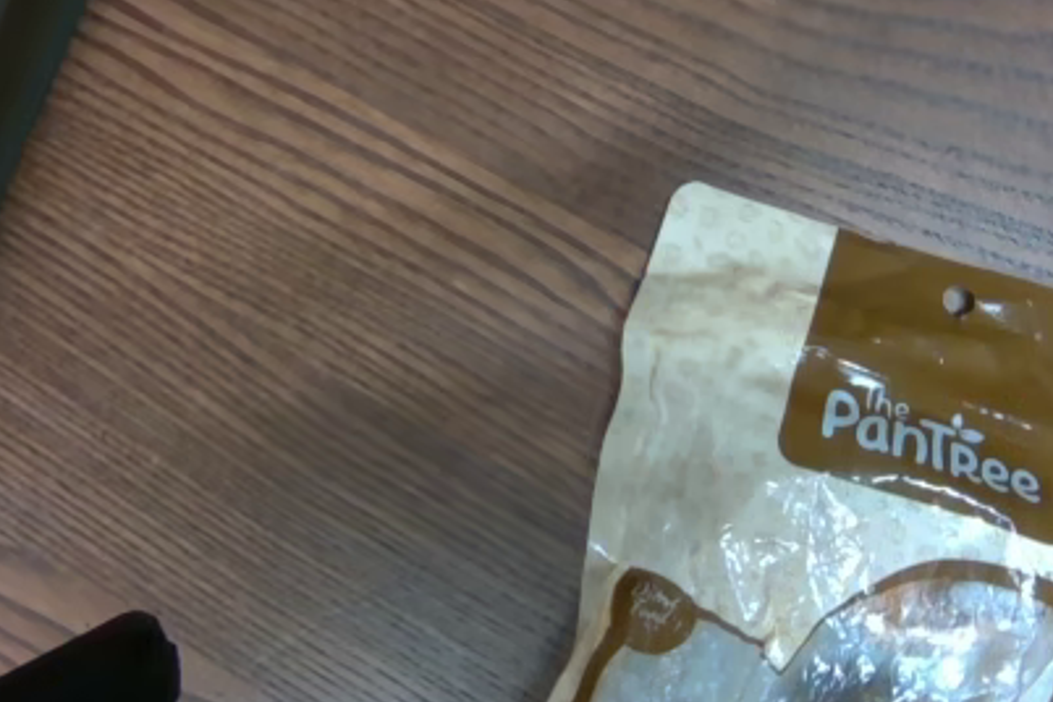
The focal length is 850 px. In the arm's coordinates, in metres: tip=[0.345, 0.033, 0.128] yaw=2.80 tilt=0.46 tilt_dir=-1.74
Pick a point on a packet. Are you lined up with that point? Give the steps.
Packet: pixel (931, 454)
Where the gripper would land: (645, 497)
Error right in the image ≈ 0.067 m
Error up in the image ≈ 0.013 m
Image right, in the arm's axes = (cos(yaw), sin(yaw)) = (cos(2.80), sin(2.80)) = (-0.942, 0.335)
Image up, in the arm's axes = (-sin(yaw), cos(yaw)) = (-0.335, -0.942)
Move = error right × image right + error up × image up = 0.067 × (-0.942, 0.335) + 0.013 × (-0.335, -0.942) = (-0.067, 0.010) m
Goal = tip + move = (0.345, 0.033) + (-0.067, 0.010) = (0.278, 0.043) m
Length of the move = √((-0.067)² + 0.010²) = 0.068 m
Lined up (within 0.02 m)? 0.068 ≥ 0.02, so no
